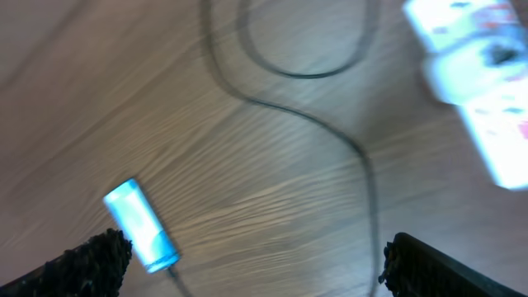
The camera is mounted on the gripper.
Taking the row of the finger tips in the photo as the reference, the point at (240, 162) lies above it.
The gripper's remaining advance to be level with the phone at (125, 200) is 29.5 cm.
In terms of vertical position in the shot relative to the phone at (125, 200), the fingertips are further down.
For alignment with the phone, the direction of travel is left.
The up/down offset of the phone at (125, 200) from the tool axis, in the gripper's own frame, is 19.5 cm down.
